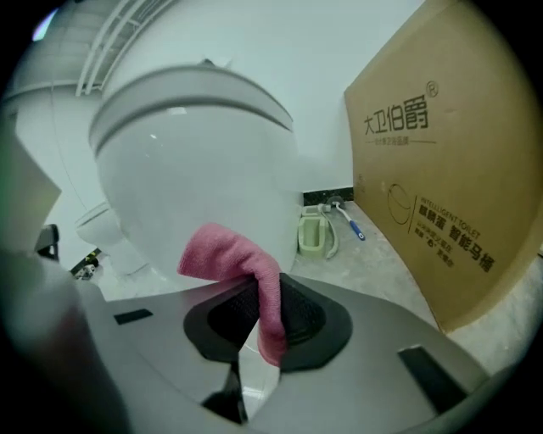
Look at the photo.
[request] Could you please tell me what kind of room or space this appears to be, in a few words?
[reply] An indoor space with white walls and a pale floor
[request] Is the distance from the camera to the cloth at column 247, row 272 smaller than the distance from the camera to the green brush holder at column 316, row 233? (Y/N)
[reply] Y
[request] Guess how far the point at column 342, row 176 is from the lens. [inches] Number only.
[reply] 28.2
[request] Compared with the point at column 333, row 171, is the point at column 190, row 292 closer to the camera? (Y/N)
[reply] Y
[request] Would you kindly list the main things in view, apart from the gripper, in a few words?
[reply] White toilets, pink cloth, large cardboard box, pale green container, brush with blue-tipped handle
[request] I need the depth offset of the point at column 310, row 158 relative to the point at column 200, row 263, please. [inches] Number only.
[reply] 24.1
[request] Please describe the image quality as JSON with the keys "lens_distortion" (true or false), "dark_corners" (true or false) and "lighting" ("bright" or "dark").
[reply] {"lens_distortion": true, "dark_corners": true, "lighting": "bright"}
